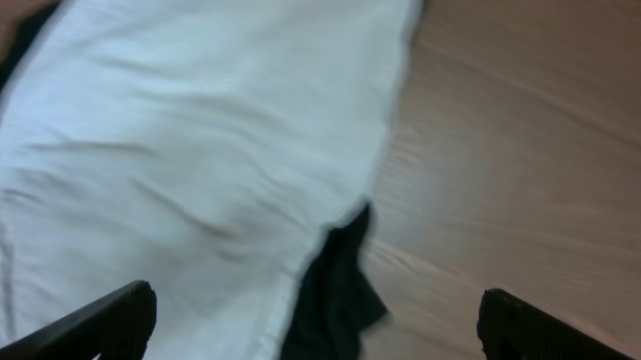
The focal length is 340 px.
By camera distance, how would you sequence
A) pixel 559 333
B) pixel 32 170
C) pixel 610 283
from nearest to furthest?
pixel 559 333 < pixel 32 170 < pixel 610 283

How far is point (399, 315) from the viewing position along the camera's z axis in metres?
0.34

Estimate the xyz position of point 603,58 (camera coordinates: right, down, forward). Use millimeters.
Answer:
(322, -139, 382)

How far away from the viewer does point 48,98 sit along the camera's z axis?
0.858 feet

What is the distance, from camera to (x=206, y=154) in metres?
0.27

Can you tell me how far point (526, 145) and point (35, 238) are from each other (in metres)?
0.46

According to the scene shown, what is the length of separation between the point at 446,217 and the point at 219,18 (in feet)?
0.94

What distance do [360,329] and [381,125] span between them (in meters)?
0.19

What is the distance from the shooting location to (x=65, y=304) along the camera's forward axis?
264 millimetres

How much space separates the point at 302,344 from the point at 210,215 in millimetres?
145

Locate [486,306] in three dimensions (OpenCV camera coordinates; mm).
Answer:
(45, 35, 92)

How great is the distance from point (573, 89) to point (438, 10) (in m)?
0.18

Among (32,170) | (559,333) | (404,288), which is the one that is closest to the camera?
(559,333)

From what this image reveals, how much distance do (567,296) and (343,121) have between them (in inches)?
12.39

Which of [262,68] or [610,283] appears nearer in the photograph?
[262,68]

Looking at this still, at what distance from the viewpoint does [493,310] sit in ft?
0.29

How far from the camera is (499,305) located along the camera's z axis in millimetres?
86

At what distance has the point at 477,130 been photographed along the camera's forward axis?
14.18 inches

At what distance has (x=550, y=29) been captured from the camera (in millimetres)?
375

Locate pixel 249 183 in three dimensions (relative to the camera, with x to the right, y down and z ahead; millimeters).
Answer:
(-58, 3, 281)

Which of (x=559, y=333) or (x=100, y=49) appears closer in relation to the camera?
(x=559, y=333)

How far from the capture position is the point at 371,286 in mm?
338
